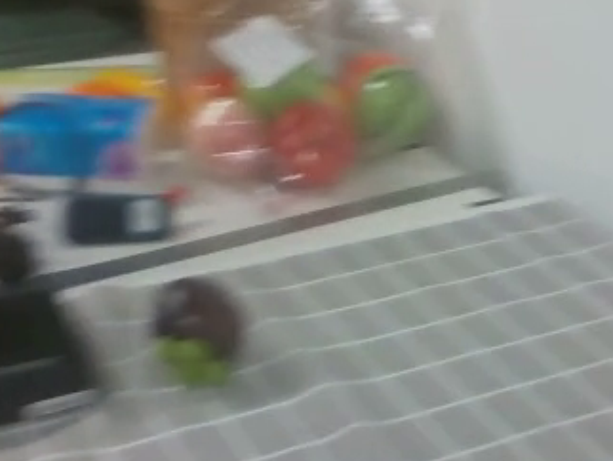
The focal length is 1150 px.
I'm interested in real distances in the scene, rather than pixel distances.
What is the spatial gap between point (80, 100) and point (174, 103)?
0.10 m

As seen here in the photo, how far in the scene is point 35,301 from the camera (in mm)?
872

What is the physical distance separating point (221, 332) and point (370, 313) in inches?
6.01

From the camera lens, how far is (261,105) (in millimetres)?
1167

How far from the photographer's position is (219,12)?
124.2cm

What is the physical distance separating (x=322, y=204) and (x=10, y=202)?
0.967 ft

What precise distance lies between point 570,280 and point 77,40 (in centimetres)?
136.3

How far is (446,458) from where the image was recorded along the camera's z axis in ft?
2.38

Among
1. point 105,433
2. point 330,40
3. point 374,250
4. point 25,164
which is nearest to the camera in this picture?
point 105,433

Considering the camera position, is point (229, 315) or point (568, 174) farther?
point (568, 174)

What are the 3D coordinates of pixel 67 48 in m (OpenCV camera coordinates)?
(-0.416, -0.316, 2.050)

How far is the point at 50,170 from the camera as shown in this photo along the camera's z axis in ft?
3.76

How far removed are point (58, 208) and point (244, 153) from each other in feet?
0.63

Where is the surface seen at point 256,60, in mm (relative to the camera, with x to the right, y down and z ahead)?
(-51, -174, 1193)

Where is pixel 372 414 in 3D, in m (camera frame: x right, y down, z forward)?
(0.044, 0.124, 0.770)

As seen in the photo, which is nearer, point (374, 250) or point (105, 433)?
point (105, 433)

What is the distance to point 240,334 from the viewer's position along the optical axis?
81.6 cm

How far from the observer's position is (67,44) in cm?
207.6

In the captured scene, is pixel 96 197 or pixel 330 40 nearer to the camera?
pixel 96 197

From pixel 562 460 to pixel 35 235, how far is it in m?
0.54

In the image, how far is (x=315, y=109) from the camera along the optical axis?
3.835 ft

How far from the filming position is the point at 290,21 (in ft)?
4.21

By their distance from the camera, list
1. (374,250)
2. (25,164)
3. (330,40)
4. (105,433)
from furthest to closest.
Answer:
1. (330,40)
2. (25,164)
3. (374,250)
4. (105,433)
